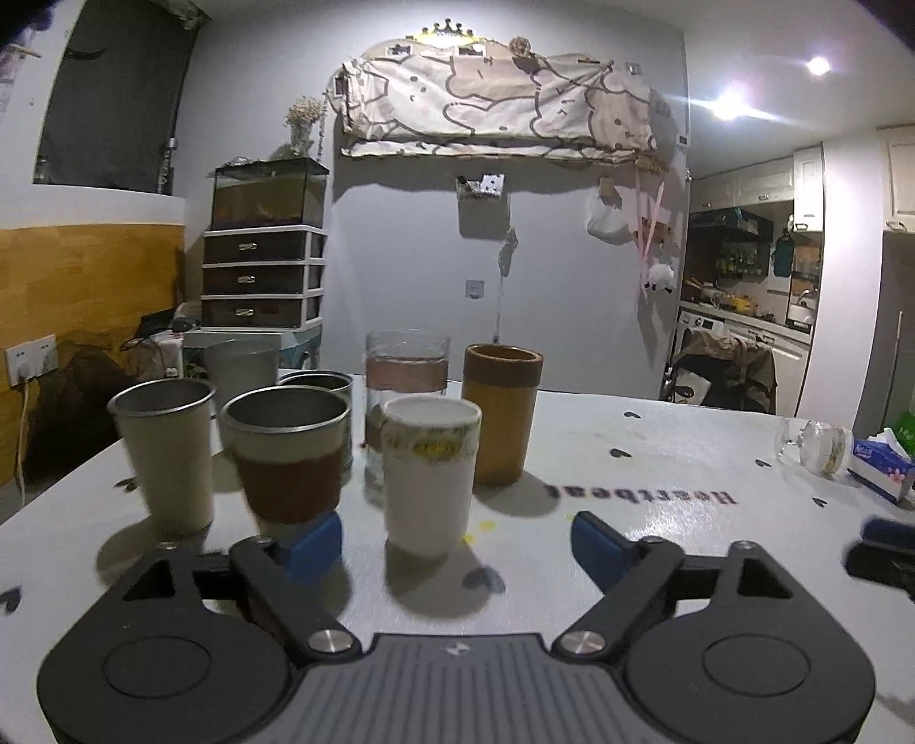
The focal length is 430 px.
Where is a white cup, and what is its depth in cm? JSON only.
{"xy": [430, 475], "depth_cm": 26.4}
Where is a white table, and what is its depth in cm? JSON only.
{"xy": [658, 458], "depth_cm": 48.7}
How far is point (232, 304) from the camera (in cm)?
104.6
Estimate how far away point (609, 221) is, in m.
1.158
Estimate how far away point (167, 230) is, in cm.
108.3
